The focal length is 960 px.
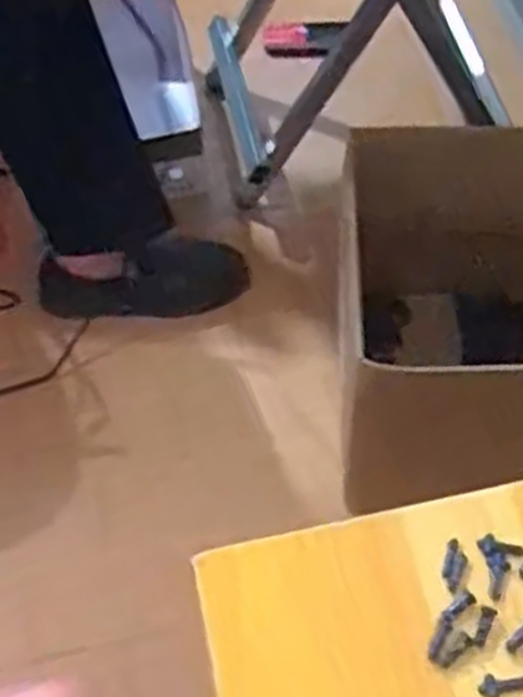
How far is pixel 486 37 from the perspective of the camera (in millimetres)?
1495

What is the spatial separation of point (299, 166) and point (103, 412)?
39.4 cm

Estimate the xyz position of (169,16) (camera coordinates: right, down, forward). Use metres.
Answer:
(-0.125, -0.459, 1.350)

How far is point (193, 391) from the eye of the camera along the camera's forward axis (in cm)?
109.4

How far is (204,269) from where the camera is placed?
1.143 m

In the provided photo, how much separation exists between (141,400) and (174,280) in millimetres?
149

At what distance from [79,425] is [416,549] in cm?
65.7

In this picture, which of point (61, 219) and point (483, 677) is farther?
point (61, 219)

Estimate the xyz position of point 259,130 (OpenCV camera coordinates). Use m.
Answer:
(-0.001, -0.299, 1.321)

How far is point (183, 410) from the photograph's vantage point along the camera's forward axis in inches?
42.78

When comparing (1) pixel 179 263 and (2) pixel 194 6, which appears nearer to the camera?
(1) pixel 179 263

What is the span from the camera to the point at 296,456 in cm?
102.9

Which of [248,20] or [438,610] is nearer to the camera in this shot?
[438,610]

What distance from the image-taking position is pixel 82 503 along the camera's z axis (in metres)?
1.002

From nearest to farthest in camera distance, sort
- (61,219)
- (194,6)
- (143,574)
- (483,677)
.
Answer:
(483,677) → (143,574) → (61,219) → (194,6)

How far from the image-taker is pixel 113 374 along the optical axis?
1113 mm

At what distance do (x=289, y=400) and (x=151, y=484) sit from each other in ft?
0.569

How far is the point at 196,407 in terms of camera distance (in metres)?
1.083

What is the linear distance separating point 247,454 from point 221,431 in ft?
0.135

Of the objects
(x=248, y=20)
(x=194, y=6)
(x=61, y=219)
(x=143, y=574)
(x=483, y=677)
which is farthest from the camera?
(x=194, y=6)

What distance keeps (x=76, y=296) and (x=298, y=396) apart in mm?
294

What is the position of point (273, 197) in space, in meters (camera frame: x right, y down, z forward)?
(0.016, -0.194, 1.238)

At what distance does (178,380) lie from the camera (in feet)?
3.613
